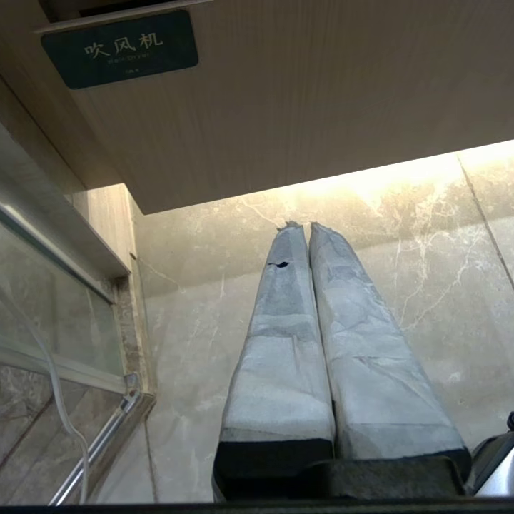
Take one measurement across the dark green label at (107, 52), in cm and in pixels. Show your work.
Physical span ≈ 11.4 cm
Endpoints: (52, 63), (194, 37)
Span in the image = sqrt((194 - 52)^2 + (63 - 37)^2) = 144 px
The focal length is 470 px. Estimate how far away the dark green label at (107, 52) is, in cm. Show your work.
Distance from the camera = focal length * physical span / span in the image = 470 * 11.4 / 144 = 37.2 cm
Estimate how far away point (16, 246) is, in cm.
40.8
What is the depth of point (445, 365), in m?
0.66
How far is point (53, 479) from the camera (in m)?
0.59
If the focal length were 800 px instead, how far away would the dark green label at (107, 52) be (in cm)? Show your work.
Distance from the camera = focal length * physical span / span in the image = 800 * 11.4 / 144 = 63.3 cm
